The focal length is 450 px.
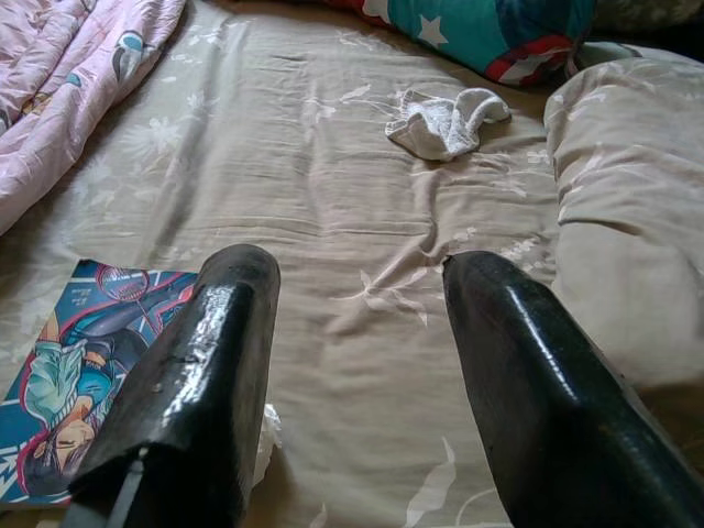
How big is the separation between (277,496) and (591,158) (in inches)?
20.11

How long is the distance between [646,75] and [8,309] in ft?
2.744

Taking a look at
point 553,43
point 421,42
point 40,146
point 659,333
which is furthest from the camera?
point 421,42

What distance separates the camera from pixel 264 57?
807mm

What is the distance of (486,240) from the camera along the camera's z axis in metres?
0.549

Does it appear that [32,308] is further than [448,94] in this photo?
No

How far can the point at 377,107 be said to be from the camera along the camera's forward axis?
732 millimetres

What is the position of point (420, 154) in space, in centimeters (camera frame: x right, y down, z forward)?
(9.9, -15.1, 65.3)

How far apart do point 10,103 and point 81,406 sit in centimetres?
44.8

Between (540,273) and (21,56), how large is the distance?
32.34 inches

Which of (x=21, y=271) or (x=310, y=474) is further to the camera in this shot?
(x=21, y=271)

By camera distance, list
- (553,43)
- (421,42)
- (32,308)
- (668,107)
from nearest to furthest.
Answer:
1. (32,308)
2. (668,107)
3. (553,43)
4. (421,42)

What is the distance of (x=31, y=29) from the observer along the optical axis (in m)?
0.754

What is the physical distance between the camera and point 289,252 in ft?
1.657

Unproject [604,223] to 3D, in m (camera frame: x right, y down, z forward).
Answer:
(0.252, -0.034, 0.446)

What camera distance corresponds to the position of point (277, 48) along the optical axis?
2.731ft

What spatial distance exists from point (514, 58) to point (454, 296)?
775 mm

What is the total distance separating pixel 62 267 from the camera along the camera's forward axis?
0.463 metres

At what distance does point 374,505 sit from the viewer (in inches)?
13.11

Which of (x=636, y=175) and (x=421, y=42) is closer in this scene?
(x=636, y=175)

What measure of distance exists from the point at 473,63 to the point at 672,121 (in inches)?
13.83

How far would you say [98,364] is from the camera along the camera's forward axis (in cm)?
37.4

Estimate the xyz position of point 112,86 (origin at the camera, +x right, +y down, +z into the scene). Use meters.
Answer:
(-0.346, -0.246, 0.636)
